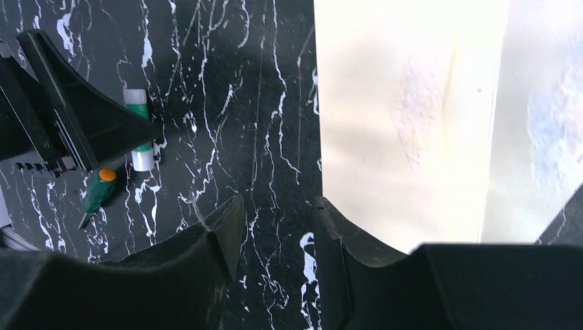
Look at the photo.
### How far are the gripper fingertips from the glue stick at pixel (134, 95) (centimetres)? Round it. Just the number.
22

